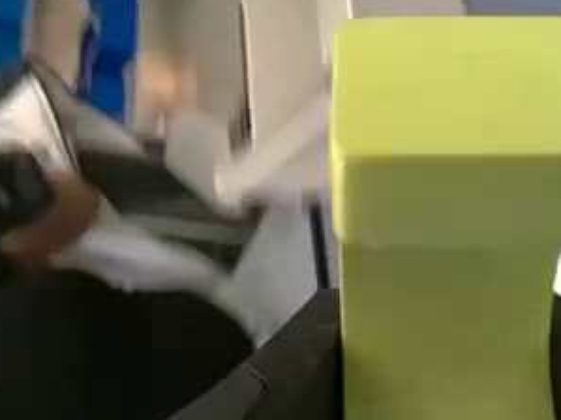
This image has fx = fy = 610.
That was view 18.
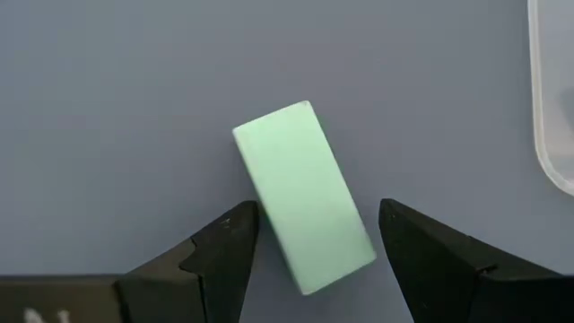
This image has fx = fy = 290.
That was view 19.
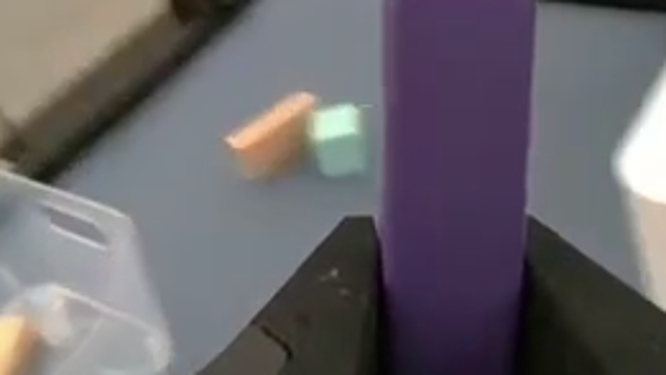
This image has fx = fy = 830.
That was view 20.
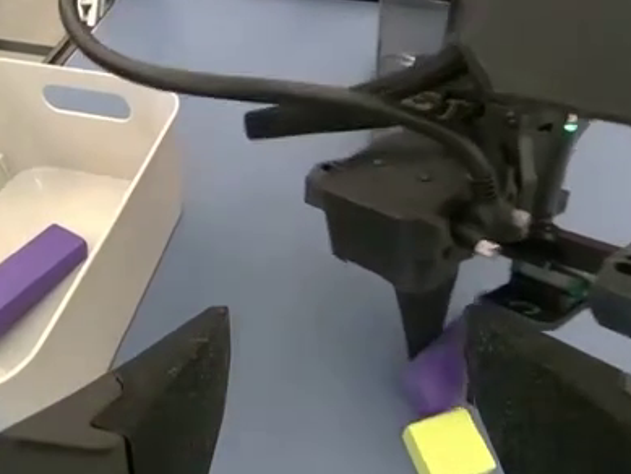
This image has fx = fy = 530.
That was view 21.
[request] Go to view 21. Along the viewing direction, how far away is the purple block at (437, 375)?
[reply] approx. 25.5cm
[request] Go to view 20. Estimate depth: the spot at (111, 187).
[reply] approx. 54.7cm
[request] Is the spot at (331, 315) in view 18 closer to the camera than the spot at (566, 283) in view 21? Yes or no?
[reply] yes
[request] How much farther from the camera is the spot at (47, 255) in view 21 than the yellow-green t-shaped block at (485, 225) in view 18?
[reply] 22.2cm
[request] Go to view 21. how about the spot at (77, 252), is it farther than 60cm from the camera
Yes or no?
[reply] no
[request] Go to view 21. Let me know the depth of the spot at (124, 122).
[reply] approx. 32.0cm
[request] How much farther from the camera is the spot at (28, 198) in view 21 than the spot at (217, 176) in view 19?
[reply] 23.8cm
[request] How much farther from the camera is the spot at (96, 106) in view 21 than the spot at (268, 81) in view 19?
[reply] 24.7cm
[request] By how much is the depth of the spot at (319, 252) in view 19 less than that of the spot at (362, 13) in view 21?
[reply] 44.0cm
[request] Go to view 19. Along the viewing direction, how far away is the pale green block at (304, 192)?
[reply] approx. 9.1cm
